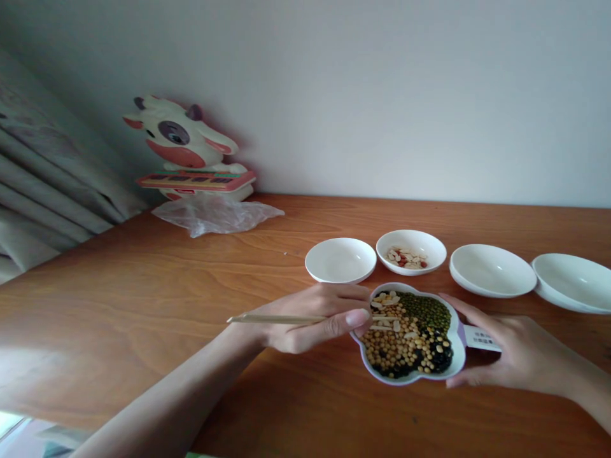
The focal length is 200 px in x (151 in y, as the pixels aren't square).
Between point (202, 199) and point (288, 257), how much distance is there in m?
0.329

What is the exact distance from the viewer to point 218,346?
0.725 feet

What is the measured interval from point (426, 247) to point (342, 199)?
0.306 m

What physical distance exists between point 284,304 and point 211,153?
529mm

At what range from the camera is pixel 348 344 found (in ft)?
0.828

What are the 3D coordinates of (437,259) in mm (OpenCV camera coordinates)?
(227, 72, 300)

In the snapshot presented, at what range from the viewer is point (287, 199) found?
0.598 meters

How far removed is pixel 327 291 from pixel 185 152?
1.894ft

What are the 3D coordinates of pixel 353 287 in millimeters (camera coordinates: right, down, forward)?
(51, 85, 208)

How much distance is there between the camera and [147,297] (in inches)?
15.98

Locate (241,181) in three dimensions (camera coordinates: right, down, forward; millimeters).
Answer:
(-157, -162, 572)

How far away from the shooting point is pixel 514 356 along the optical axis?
0.503 feet

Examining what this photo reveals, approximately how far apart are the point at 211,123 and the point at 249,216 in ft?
0.964

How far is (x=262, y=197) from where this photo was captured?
0.635 metres

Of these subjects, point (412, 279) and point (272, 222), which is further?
point (272, 222)

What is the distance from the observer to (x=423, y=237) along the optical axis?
31.6cm

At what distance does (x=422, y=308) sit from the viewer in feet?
0.809

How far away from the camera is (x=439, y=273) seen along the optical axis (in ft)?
1.066

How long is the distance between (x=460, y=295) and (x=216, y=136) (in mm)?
670
